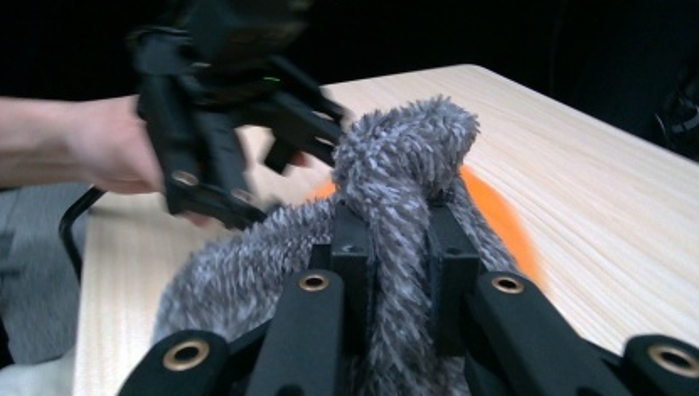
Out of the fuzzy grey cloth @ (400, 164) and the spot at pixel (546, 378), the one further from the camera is the fuzzy grey cloth @ (400, 164).
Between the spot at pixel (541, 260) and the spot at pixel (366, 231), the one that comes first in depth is the spot at pixel (366, 231).
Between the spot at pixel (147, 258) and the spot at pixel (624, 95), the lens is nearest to the spot at pixel (147, 258).
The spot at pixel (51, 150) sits 24cm from the camera.
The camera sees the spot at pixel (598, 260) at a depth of 29cm.
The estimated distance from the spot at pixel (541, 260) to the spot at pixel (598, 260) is 5cm.
